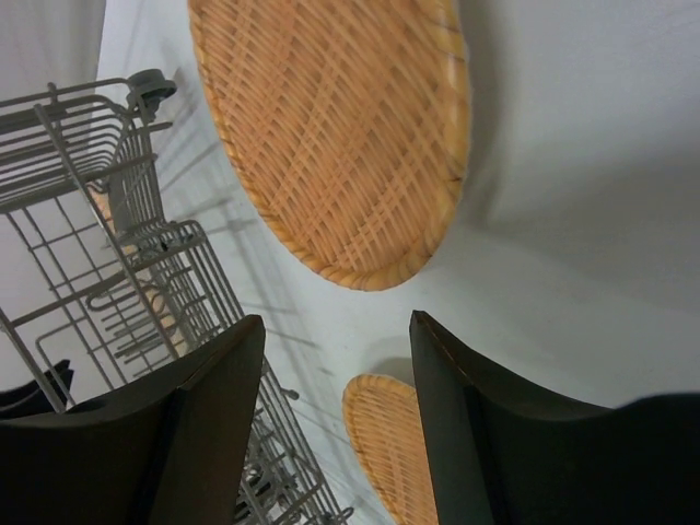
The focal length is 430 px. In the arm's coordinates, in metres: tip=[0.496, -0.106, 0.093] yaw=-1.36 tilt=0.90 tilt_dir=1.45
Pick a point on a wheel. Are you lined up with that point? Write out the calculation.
Wheel: pixel (151, 88)
Spot straight below the gripper: (416, 275)
Error right in the picture ~ -0.245 m
Error up in the picture ~ 0.031 m
Picture right, in the arm's axes = (cos(yaw), sin(yaw)) = (cos(-1.36), sin(-1.36)) = (0.209, -0.978)
Picture up, in the arm's axes = (-sin(yaw), cos(yaw)) = (0.978, 0.209)
Move = error right * picture right + error up * picture up = -0.245 * (0.209, -0.978) + 0.031 * (0.978, 0.209) = (-0.021, 0.246) m
New position = tip + move = (0.496, -0.106) + (-0.021, 0.246) = (0.475, 0.140) m
Distance to move = sqrt((-0.021)**2 + 0.246**2) = 0.247 m
Lined up (within 0.02 m)? 0.247 >= 0.02, so no
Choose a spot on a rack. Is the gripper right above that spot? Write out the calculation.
Rack: pixel (139, 292)
Spot straight below the gripper: (416, 275)
Error right in the picture ~ -0.164 m
Error up in the picture ~ -0.069 m
Picture right, in the arm's axes = (cos(yaw), sin(yaw)) = (cos(-1.36), sin(-1.36)) = (0.209, -0.978)
Picture up, in the arm's axes = (-sin(yaw), cos(yaw)) = (0.978, 0.209)
Move = error right * picture right + error up * picture up = -0.164 * (0.209, -0.978) + (-0.069) * (0.978, 0.209) = (-0.102, 0.146) m
New position = tip + move = (0.496, -0.106) + (-0.102, 0.146) = (0.394, 0.040) m
Distance to move = sqrt((-0.102)**2 + 0.146**2) = 0.178 m
Lined up (within 0.02 m)? 0.178 >= 0.02, so no
